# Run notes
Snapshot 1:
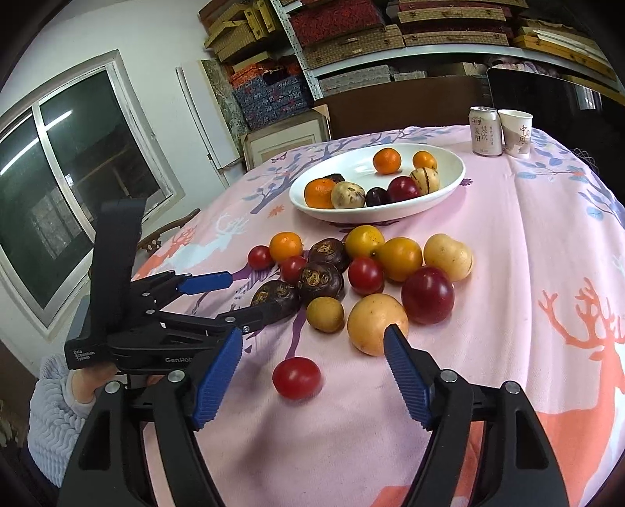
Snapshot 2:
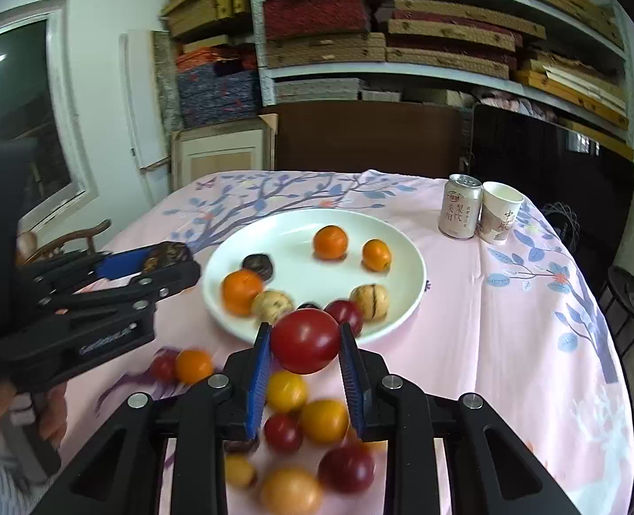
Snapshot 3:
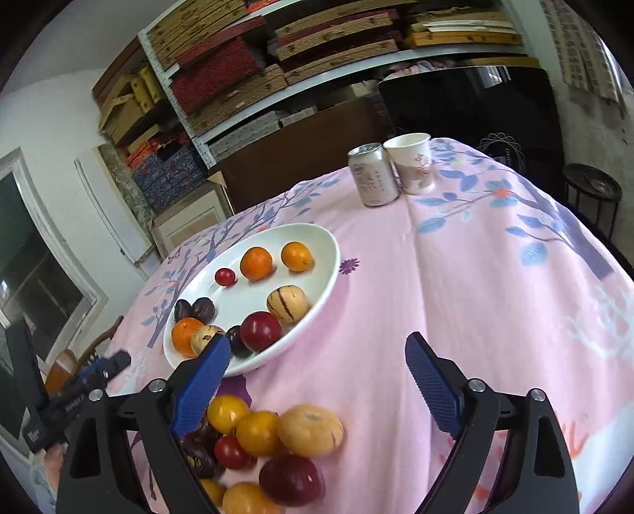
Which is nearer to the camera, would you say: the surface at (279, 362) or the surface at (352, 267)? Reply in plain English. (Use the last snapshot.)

Between the surface at (279, 362) and the surface at (352, 267), the one that comes first in depth is the surface at (279, 362).

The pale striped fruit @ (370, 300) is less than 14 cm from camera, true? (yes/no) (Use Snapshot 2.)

No.

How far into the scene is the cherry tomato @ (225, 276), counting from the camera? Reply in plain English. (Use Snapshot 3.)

The depth of the cherry tomato @ (225, 276) is 34 cm.

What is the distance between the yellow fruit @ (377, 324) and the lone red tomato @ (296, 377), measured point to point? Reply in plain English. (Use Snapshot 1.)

The 3D distance between the yellow fruit @ (377, 324) and the lone red tomato @ (296, 377) comes to 6 cm.

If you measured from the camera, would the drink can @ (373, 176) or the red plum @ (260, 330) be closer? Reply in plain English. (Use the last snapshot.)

Between the red plum @ (260, 330) and the drink can @ (373, 176), the nearer to the camera turns out to be the red plum.

